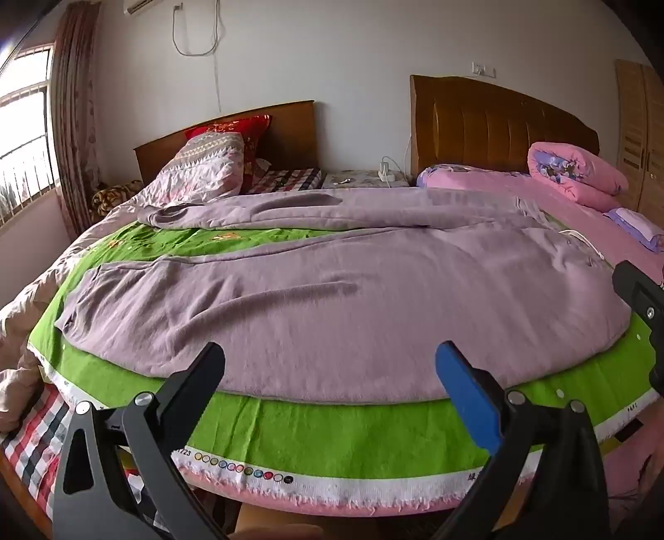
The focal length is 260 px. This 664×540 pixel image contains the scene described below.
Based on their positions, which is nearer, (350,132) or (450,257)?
(450,257)

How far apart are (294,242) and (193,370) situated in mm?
294

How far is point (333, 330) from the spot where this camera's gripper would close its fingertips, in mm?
99

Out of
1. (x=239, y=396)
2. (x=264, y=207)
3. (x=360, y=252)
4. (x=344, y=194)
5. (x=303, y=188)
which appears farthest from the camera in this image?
(x=303, y=188)

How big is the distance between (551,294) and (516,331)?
10.1 cm

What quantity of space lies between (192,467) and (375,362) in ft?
0.530

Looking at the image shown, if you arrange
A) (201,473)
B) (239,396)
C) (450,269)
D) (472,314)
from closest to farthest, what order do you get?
(201,473)
(239,396)
(472,314)
(450,269)

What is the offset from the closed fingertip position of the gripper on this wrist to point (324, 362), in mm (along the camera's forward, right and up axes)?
(69, -5, -36)

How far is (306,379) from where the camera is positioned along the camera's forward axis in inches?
7.34

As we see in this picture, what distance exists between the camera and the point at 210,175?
1.099 metres

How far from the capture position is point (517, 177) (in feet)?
3.732

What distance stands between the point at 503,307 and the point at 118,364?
407mm

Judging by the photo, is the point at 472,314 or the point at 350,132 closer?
the point at 472,314

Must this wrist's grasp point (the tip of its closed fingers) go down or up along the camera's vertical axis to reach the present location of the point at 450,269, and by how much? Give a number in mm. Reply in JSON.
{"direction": "up", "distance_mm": 42}

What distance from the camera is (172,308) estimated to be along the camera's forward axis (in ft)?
0.857

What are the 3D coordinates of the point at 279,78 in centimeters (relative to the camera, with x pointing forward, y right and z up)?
(126.2, -32.8, 125.5)

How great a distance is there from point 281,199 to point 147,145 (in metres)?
1.882

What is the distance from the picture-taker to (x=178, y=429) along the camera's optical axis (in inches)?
2.43

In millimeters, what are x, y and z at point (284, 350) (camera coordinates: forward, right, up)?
(212, -40, -65)

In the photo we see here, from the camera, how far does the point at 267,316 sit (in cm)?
24.8

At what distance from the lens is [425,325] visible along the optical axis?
0.221 m

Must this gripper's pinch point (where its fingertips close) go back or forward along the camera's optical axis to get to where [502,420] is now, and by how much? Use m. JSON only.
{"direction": "back", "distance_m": 0.076}

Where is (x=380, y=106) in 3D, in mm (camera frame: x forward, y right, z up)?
(1343, 313, 1059)

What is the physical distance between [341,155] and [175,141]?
1232mm

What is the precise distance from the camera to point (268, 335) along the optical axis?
22.7cm

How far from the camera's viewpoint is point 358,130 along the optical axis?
4.751 feet

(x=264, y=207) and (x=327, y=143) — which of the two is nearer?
(x=264, y=207)
